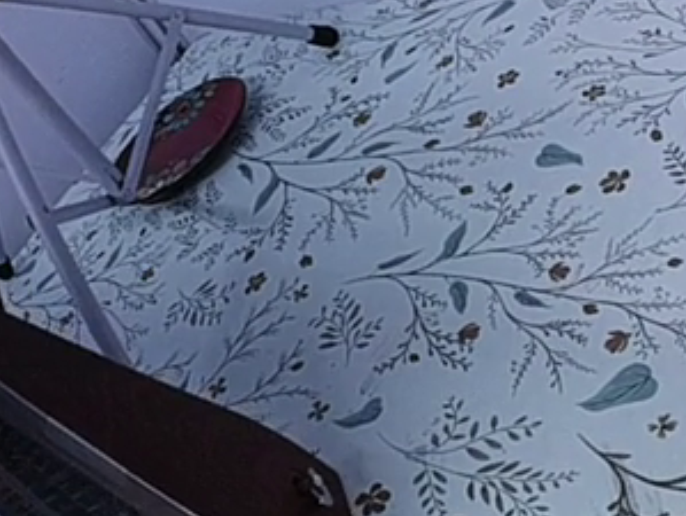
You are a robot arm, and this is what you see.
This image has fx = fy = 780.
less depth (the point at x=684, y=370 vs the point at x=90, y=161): The point at x=684, y=370.
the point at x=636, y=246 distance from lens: 0.35 m.
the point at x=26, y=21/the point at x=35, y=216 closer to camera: The point at x=35, y=216.
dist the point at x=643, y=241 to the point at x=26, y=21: 0.73 m.
